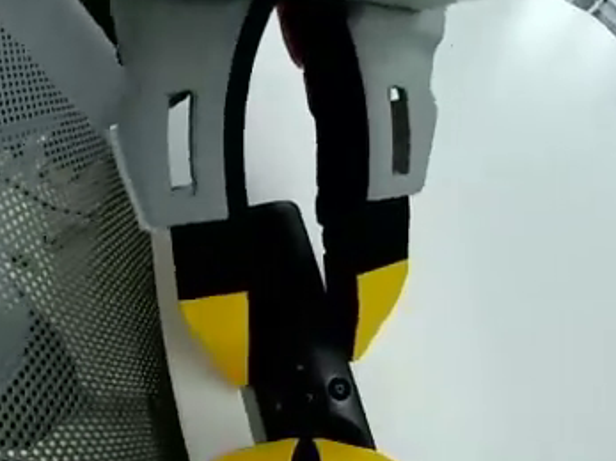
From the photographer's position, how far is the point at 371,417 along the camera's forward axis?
13.9 centimetres

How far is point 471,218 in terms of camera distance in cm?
20.3

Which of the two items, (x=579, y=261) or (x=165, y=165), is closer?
(x=165, y=165)

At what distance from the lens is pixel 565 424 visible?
0.144m

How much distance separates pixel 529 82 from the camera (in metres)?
0.319

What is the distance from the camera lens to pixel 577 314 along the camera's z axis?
181 mm

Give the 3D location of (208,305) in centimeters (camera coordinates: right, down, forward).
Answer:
(-2.9, 2.2, 10.4)

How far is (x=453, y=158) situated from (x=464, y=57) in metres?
0.158

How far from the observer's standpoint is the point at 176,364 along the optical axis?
132 mm

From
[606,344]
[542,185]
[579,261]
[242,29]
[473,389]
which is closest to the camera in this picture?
[242,29]

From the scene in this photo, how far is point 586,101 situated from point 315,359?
1.461ft

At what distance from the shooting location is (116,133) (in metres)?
0.080

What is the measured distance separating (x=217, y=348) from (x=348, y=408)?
54 mm

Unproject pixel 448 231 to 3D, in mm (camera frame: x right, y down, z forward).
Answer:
(77, -1, 195)

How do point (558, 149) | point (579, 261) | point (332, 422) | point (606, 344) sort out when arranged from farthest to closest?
point (558, 149) → point (579, 261) → point (606, 344) → point (332, 422)

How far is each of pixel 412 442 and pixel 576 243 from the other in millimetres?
181

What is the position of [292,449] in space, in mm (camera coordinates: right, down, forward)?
(-5, 63, 94)

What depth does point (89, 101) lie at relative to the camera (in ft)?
0.596

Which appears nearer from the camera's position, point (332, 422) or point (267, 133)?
point (332, 422)

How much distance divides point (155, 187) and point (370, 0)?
0.237 ft

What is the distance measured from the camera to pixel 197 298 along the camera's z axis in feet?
0.337

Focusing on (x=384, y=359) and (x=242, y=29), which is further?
(x=384, y=359)

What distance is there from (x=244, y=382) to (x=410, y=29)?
12.6cm
